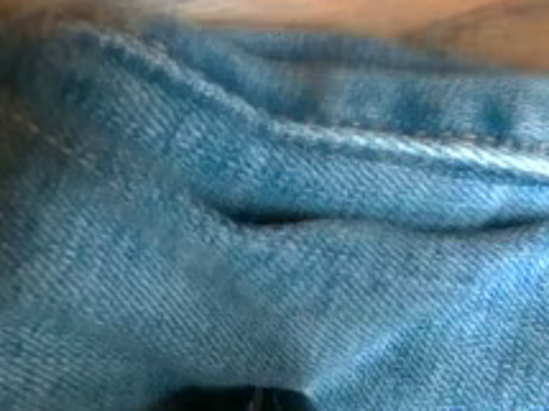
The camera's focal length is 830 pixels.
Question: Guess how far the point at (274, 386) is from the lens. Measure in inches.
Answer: Close to 4.3 in.

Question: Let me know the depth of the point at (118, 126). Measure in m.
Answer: Around 0.101 m.

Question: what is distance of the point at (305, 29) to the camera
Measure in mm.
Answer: Maybe 113 mm.

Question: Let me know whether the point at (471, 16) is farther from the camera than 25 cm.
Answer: Nope.

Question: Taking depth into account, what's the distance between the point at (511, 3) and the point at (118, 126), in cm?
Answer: The distance is about 6.2 cm.

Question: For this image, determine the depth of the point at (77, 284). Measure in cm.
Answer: That's 9.8 cm.

